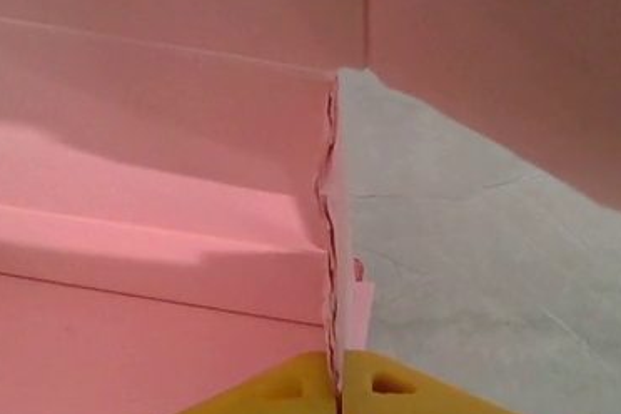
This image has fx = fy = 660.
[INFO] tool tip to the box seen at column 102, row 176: 0.07 m
